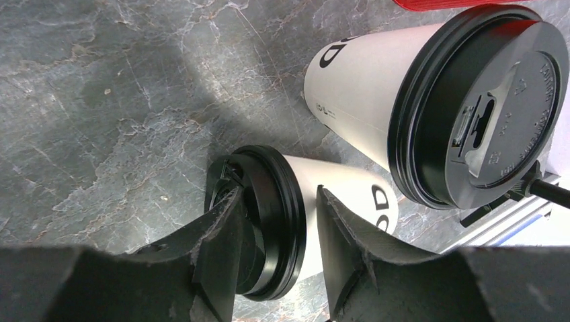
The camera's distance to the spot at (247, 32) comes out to 177 mm.
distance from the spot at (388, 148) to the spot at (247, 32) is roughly 114 mm
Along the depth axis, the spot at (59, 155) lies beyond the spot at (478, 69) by 63 mm.
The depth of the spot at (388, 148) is 120 mm.
